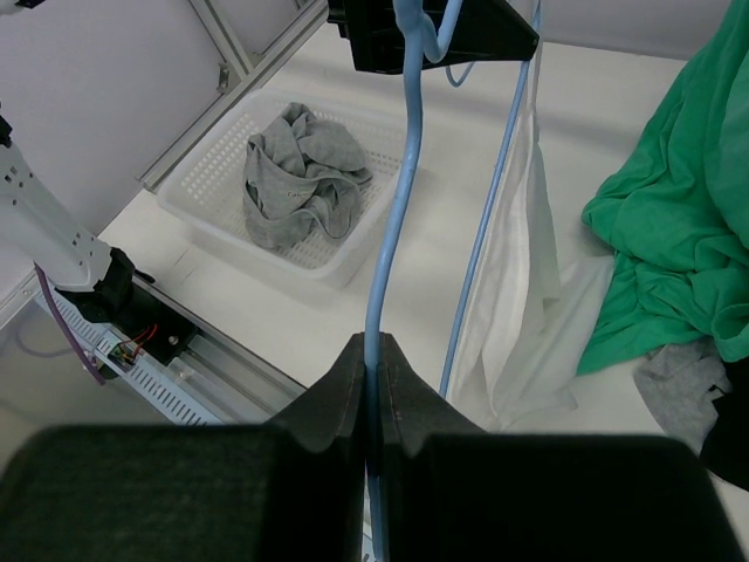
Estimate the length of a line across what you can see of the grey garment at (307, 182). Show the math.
Physical size ~ 19.0 cm
Edge pixels: (307, 108), (307, 234)
Size in the image = 234 - 108 = 126 px
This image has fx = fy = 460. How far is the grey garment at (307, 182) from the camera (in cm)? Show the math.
Depth = focal length * physical size / size in the image = 460 * 19.0 / 126 = 69.4 cm
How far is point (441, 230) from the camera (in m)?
0.643
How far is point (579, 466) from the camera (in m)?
0.032
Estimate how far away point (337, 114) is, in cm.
67.4
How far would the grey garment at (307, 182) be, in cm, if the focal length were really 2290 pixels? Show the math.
Depth = focal length * physical size / size in the image = 2290 * 19.0 / 126 = 345.3 cm
